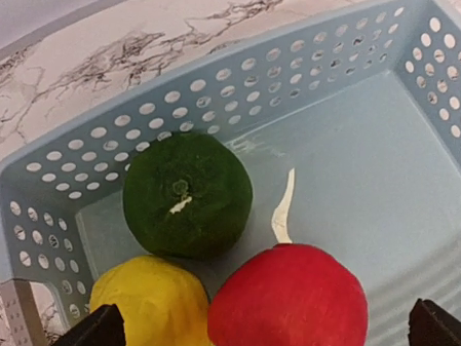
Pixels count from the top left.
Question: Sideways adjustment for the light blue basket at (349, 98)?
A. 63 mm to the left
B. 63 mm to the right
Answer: B

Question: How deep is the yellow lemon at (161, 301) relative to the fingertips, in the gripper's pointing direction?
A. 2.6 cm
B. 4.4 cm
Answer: B

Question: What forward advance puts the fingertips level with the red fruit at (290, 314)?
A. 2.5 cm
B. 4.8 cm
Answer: A

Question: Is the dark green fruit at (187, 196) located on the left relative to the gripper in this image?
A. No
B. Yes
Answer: B

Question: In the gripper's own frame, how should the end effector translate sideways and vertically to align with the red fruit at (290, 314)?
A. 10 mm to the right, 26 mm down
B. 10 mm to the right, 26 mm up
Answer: A

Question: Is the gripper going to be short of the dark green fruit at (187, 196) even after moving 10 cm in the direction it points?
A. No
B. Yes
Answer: A

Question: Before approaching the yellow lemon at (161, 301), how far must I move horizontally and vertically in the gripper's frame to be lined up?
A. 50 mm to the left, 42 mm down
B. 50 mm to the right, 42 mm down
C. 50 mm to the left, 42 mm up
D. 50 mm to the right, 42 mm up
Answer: A

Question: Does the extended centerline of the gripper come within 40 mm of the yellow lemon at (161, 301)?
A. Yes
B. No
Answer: B

